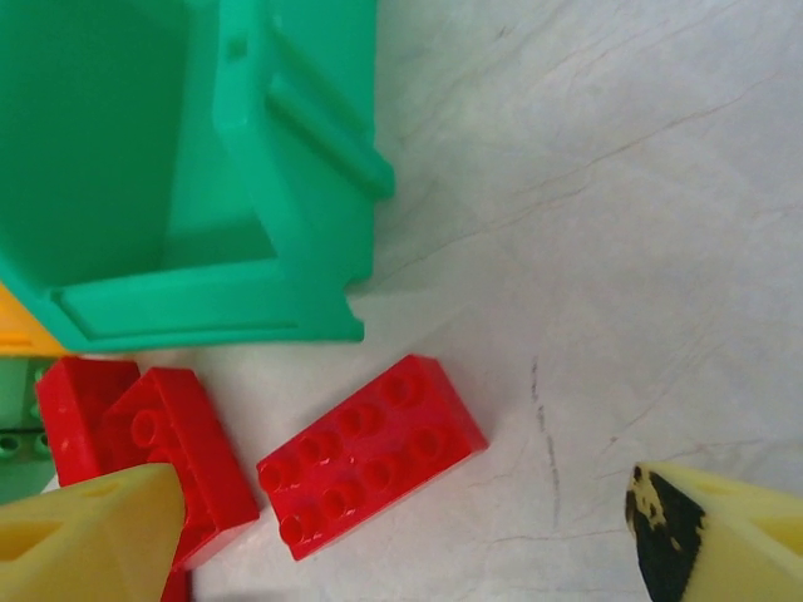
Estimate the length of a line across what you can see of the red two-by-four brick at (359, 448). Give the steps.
Actual size ≈ 3.1 cm
Edges: (335, 408), (393, 503)
Apparent size = √((393 − 335)² + (503 − 408)²) = 111 px
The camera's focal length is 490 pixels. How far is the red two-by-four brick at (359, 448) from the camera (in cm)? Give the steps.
Distance from the camera = focal length × actual size / apparent size = 490 × 3.1 / 111 = 13.7 cm
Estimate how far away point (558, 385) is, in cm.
13.8
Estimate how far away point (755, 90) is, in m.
0.129
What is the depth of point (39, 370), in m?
0.224
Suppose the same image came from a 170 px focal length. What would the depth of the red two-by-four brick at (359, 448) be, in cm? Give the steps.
Distance from the camera = focal length × actual size / apparent size = 170 × 3.1 / 111 = 4.7 cm
